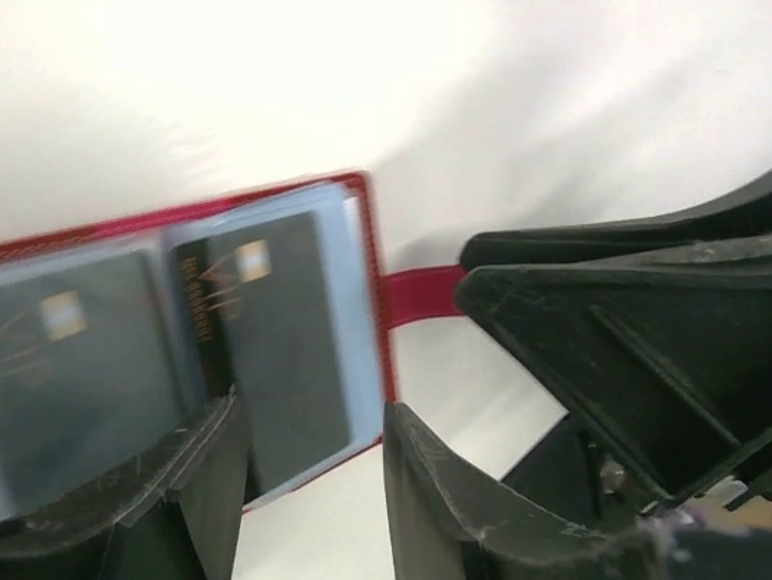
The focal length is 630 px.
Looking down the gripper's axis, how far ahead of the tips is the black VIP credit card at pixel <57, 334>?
2.0 centimetres.
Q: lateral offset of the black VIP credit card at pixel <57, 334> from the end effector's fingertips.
6.6 centimetres left.
